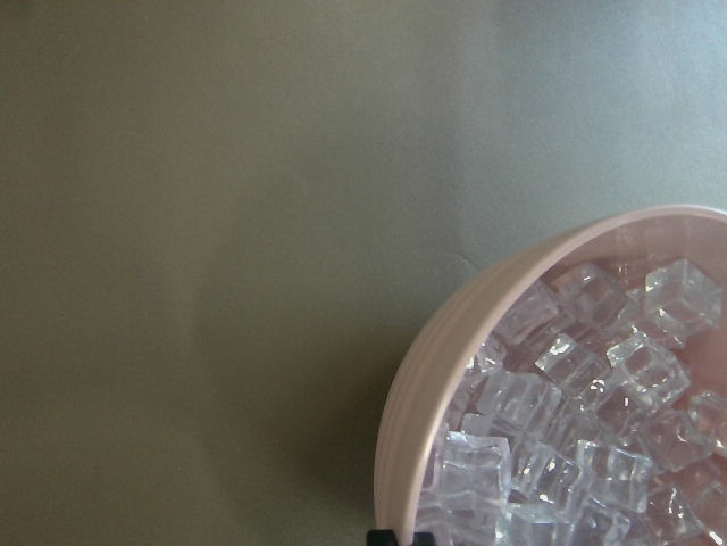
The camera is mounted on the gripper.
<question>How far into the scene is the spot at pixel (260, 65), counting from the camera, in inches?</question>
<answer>approx. 8.9 in</answer>
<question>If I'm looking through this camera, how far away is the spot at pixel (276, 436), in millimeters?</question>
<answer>approx. 228 mm</answer>
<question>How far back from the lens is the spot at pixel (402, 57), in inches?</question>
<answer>approx. 9.8 in</answer>
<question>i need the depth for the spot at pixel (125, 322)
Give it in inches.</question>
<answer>approx. 8.2 in</answer>
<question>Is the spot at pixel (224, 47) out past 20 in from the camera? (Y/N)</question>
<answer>N</answer>
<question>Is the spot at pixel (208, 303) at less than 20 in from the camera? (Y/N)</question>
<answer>Y</answer>
